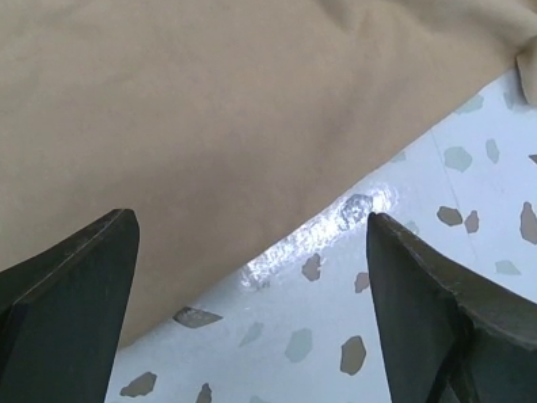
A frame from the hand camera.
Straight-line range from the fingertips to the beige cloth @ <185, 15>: 0.09m.
